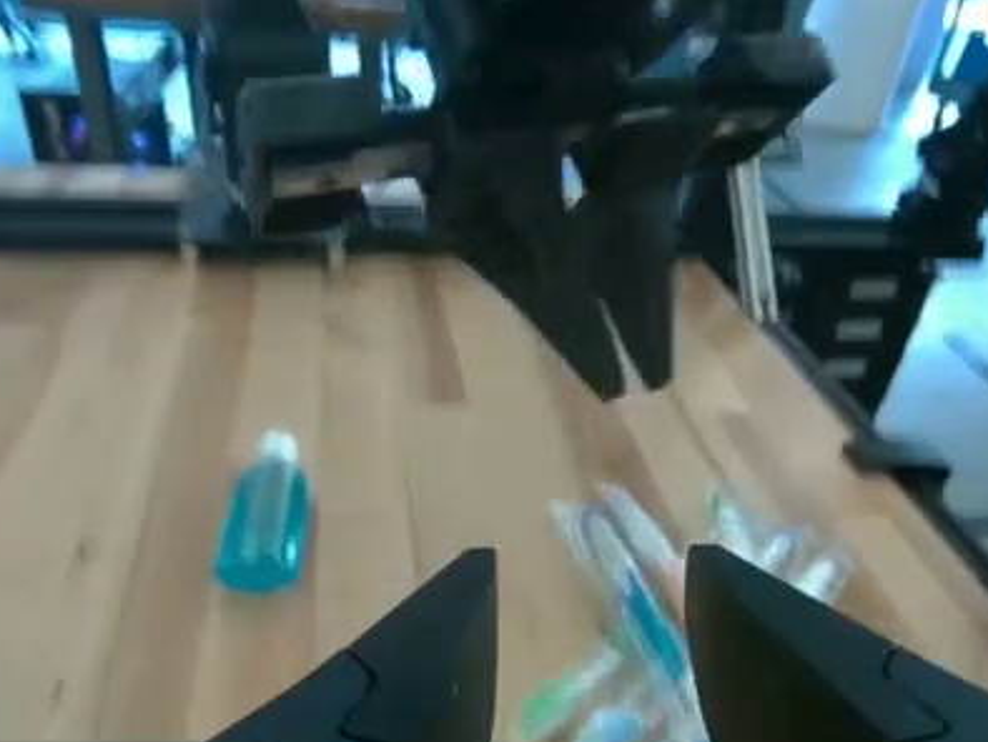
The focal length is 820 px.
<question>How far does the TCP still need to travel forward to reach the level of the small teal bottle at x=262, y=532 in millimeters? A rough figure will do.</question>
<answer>222</answer>
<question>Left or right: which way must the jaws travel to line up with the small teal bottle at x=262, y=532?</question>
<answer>left</answer>
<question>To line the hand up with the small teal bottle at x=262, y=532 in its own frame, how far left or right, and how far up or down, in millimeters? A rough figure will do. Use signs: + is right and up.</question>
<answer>(-127, -105)</answer>
